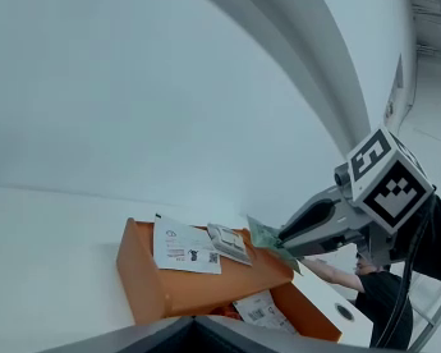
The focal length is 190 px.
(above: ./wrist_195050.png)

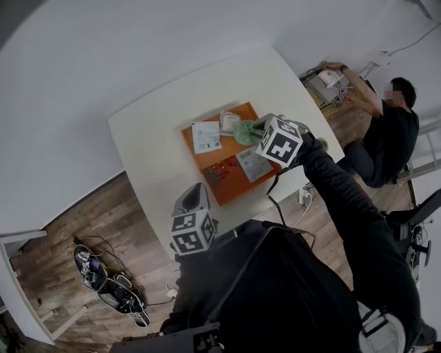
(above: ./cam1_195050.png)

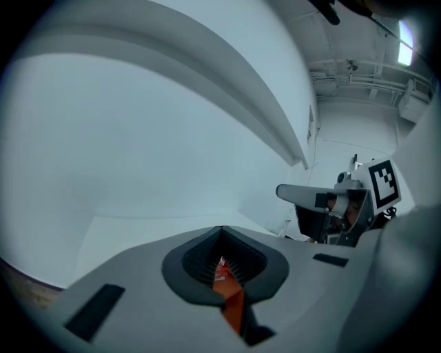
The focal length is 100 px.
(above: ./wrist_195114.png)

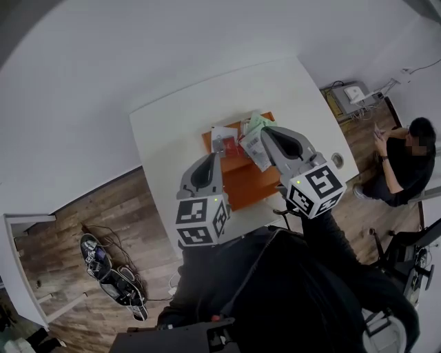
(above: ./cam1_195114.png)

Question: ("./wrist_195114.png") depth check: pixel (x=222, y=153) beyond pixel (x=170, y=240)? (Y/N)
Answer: Y.

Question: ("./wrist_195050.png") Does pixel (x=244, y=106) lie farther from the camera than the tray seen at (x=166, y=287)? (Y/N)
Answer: Y.

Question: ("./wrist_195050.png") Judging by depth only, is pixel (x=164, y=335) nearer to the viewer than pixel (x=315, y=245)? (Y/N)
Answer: Y.

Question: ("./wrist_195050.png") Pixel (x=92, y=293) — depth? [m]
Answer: The image puts pixel (x=92, y=293) at a depth of 0.172 meters.

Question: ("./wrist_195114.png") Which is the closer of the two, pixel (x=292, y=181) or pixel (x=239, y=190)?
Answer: Comparing pixel (x=292, y=181) and pixel (x=239, y=190), the smaller distance from the camera belongs to pixel (x=239, y=190).

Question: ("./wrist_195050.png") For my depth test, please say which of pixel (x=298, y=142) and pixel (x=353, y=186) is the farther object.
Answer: Measured from the camera, the farther of pixel (x=298, y=142) and pixel (x=353, y=186) is pixel (x=298, y=142).

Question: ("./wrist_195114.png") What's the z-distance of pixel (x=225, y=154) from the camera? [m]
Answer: The estimated depth of pixel (x=225, y=154) from the camera is 0.556 meters.

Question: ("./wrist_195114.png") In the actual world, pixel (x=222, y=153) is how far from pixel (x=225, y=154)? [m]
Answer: A straight line from pixel (x=222, y=153) to pixel (x=225, y=154) would be 0.022 meters long.

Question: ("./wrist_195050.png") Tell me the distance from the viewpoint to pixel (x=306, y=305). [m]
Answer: Measured from the camera, pixel (x=306, y=305) is 0.258 meters away.

